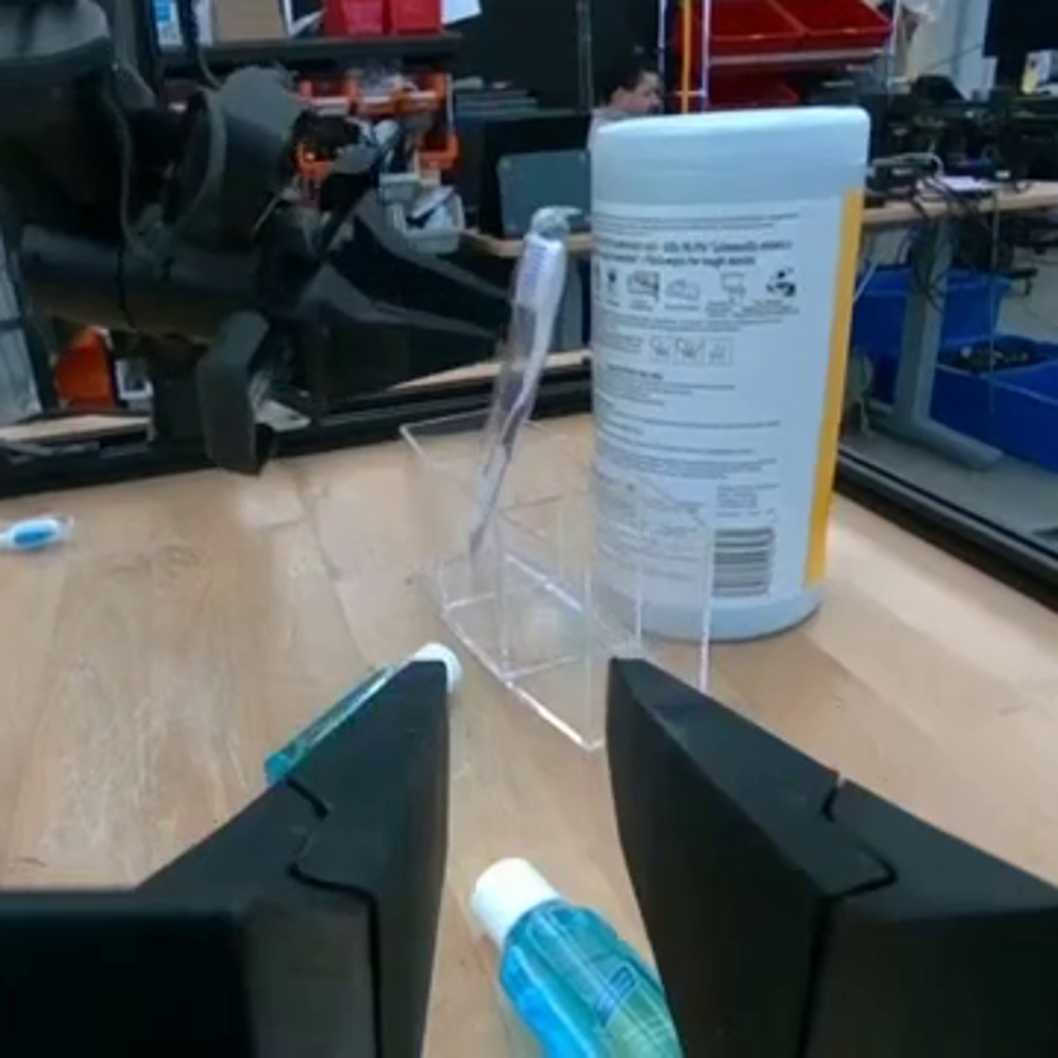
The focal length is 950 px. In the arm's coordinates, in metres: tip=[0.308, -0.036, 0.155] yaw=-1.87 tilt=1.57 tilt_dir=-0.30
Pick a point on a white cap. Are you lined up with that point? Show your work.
White cap: pixel (509, 886)
Going straight down, the gripper lands: below the image
Gap right in the image ≈ 0.000 m
Gap up in the image ≈ 0.126 m
Image right, in the arm's axes = (cos(yaw), sin(yaw)) = (cos(-1.87), sin(-1.87)) = (-0.295, -0.956)
Image up, in the arm's axes = (-sin(yaw), cos(yaw)) = (0.956, -0.295)
Move = gap right × image right + gap up × image up = 0.000 × (-0.295, -0.956) + 0.126 × (0.956, -0.295) = (0.120, -0.037) m
New position = tip + move = (0.308, -0.036) + (0.120, -0.037) = (0.428, -0.073) m
Length of the move = √(0.120² + (-0.037)²) = 0.126 m
Lined up (within 0.02 m)? 0.126 ≥ 0.02, so no
